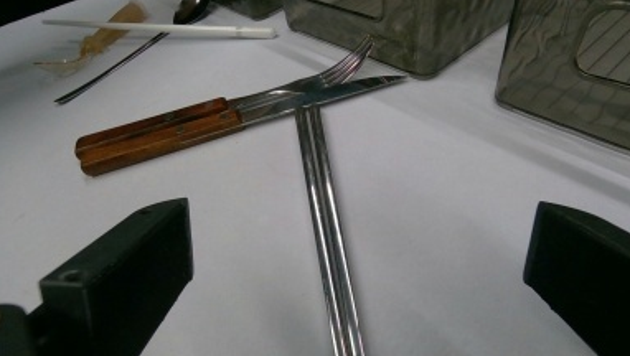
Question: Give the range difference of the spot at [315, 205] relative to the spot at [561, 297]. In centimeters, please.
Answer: 9.6 cm, approximately.

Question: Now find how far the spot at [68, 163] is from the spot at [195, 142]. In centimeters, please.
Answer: That's roughly 8.8 cm.

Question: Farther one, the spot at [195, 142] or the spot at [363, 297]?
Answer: The spot at [195, 142] is further.

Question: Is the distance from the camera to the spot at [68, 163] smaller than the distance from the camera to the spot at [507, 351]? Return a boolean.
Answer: False

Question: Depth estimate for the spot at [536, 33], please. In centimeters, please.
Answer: Looks like 16.7 cm.

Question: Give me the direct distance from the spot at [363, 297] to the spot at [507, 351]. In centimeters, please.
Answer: Roughly 5.1 cm in a straight line.

